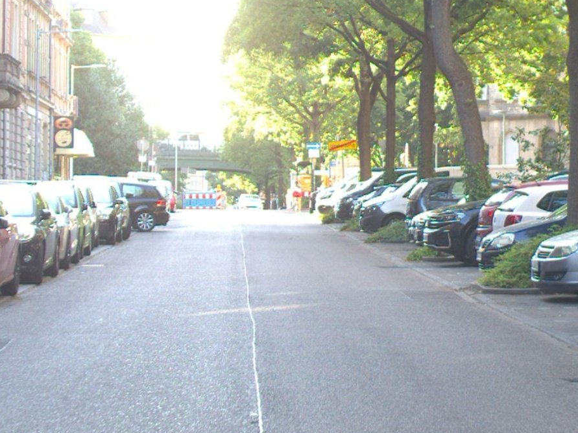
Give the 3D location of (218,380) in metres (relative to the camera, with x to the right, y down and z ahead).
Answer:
(-0.52, 1.19, 16.22)

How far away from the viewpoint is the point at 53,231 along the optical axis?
3273cm

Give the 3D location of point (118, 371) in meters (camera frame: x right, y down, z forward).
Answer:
(-1.30, 1.18, 17.05)

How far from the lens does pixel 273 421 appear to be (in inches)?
526

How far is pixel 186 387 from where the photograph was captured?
15.7 m

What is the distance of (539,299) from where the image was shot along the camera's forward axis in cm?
2810

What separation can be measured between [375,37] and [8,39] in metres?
12.9

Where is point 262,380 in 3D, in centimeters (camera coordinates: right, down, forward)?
(-19, 118, 1616)

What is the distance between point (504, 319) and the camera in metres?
24.3

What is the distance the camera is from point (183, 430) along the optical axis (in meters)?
13.0

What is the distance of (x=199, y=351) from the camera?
19.0 metres

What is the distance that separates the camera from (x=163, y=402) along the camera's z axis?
1472 centimetres

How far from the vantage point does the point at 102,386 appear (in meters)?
15.9
